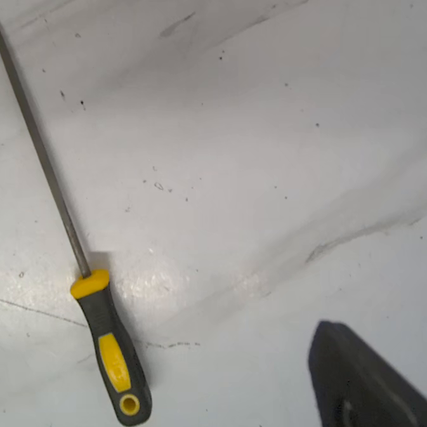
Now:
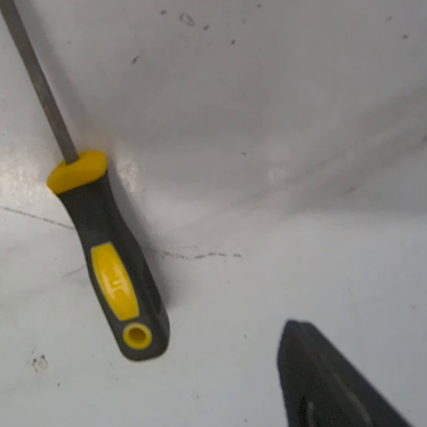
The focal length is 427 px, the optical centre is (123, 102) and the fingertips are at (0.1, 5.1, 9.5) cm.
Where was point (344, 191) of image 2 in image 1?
[262, 295]
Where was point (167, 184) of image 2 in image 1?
[148, 292]
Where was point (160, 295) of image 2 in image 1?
[145, 375]
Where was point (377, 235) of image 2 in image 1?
[287, 326]
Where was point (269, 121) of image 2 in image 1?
[212, 248]
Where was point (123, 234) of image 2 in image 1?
[120, 327]
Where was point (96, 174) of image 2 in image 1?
[103, 284]
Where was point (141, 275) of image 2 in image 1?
[132, 358]
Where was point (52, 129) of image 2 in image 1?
[74, 254]
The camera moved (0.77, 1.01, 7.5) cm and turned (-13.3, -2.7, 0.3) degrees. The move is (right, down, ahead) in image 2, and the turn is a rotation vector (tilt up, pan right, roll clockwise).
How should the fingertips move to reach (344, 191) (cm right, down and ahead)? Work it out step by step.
Match in image 1: (262, 295)
Lens distortion: small
With the camera's turn undone = (262, 295) rotated by (13.3, 2.7, -0.3) degrees = (274, 186)
Disparity in x = 274 - 344 = -70 px
Pixels from centre = 274 - 123 = 151 px
Depth = (focal length * move right - pixels from centre * move ahead) / disparity = (427 * 0.77 - 151 * 7.5) / (-70) = (328.79 - 1132.5) / (-70) = -803.71 / (-70) = 11.5 cm
Right of the camera ≈ 6.0 cm
Down from the camera ≈ 2.2 cm
Offset = (right, down, depth) - fingertips = (6.0, 2.2, 11.5) - (0.1, 5.1, 9.5) = (5.9, -2.9, 2.0) cm
Between the fingers? no
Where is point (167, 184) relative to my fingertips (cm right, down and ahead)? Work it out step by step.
Match in image 1: (148, 292)
Lens distortion: small
With the camera's turn undone = (148, 292) rotated by (13.3, 2.7, -0.3) degrees = (167, 183)
Disparity in y = 183 - 184 = -1 px, too small to triangulate
Depth ≈ 12.4 cm
Right of the camera ≈ 1.3 cm
Down from the camera ≈ 2.2 cm
Offset = (right, down, depth) - fingertips = (1.3, 2.2, 12.4) - (0.1, 5.1, 9.5) = (1.2, -2.9, 2.9) cm
Between the fingers? no
